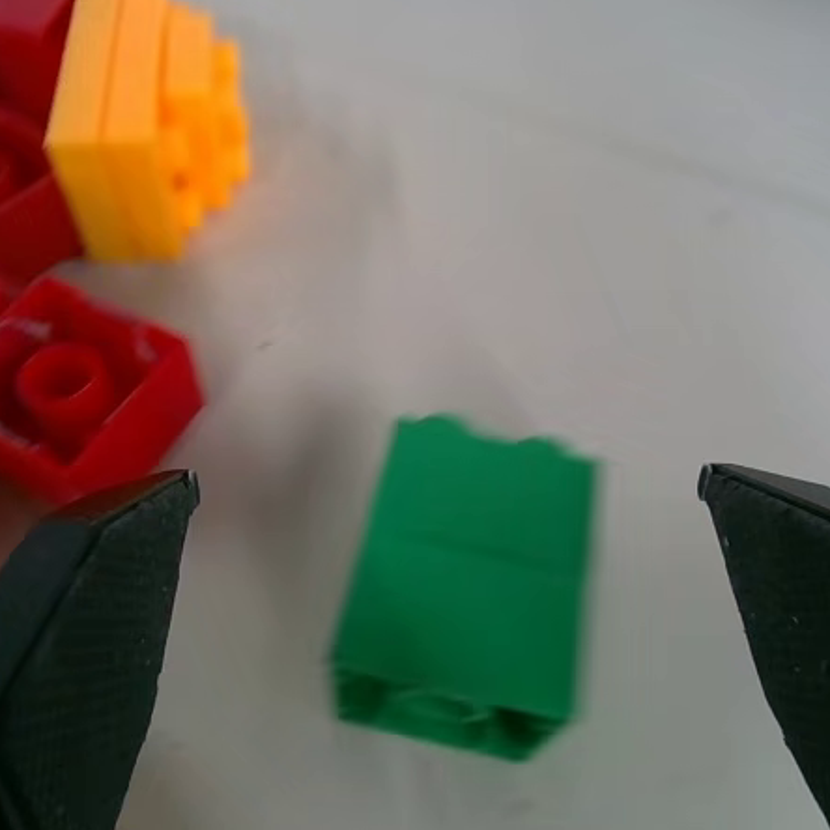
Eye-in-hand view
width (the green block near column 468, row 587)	1.4 in
